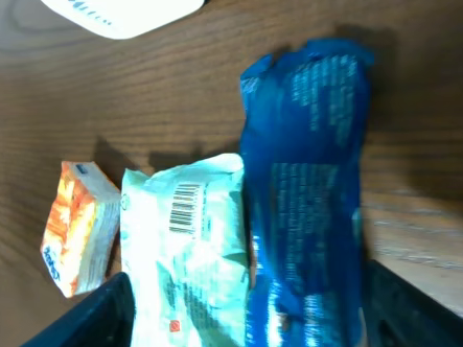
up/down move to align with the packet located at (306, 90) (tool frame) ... Up by 4.9 centimetres
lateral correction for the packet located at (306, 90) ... Right
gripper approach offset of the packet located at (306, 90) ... 4.0 centimetres
